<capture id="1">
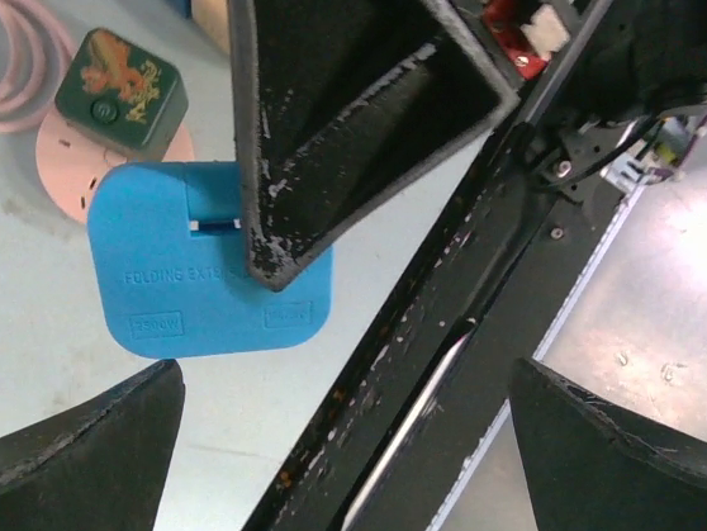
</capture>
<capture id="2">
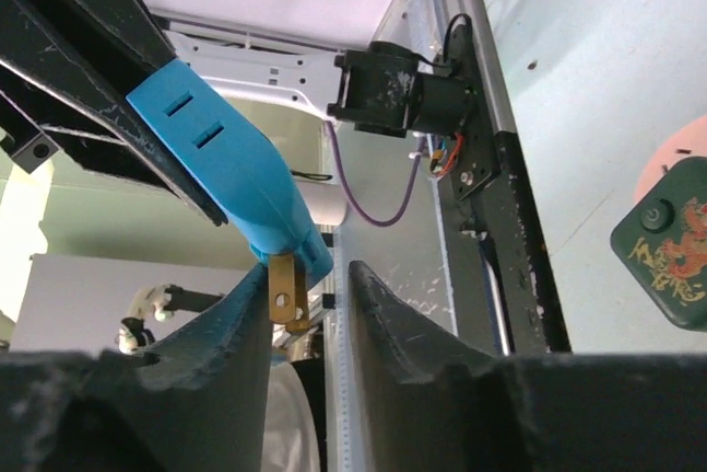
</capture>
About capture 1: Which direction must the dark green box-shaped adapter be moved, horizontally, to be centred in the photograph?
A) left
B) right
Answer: B) right
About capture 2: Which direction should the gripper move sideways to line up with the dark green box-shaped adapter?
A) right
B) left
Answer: A) right
